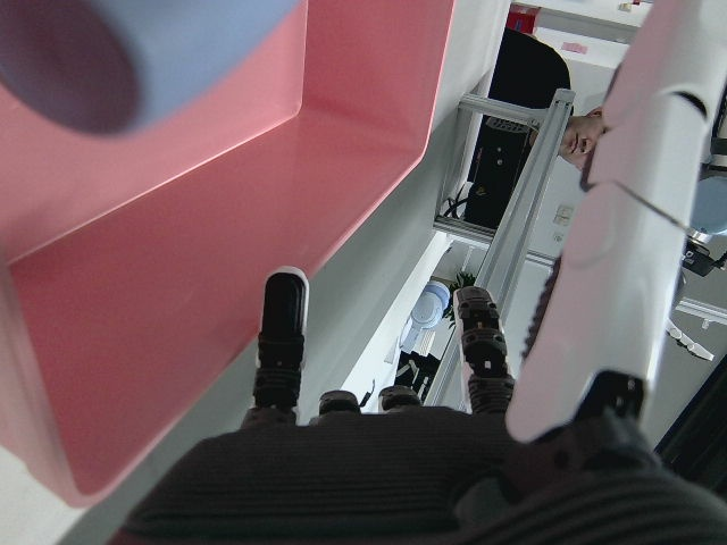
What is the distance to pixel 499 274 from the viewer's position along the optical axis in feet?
2.096

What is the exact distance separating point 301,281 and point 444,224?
124.1 cm

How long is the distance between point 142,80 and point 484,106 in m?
1.137

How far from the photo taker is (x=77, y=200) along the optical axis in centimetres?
25.5

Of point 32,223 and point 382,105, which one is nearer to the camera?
point 32,223

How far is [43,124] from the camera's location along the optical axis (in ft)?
0.732

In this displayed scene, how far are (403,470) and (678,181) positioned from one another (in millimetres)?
67

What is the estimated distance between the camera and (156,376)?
7.91 inches

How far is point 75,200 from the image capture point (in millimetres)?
254

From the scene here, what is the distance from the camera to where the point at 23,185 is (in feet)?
0.740

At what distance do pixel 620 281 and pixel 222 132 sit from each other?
0.310 m

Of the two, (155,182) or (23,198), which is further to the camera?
(155,182)

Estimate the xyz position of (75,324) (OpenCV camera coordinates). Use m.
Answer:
(-0.117, 0.020, 0.213)

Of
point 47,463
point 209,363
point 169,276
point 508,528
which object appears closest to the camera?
point 508,528

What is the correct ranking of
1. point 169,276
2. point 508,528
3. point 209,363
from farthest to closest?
1. point 169,276
2. point 209,363
3. point 508,528

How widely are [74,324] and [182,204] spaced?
0.104m

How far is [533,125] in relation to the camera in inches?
44.62

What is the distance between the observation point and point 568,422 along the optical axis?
83 mm

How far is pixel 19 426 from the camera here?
141mm

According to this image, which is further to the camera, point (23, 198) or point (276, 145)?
point (276, 145)

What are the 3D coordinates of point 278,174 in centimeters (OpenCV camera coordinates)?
(-5.7, -6.7, 34.6)

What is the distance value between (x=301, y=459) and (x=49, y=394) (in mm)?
134

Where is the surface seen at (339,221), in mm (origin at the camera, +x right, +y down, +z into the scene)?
(-15, -32, 312)
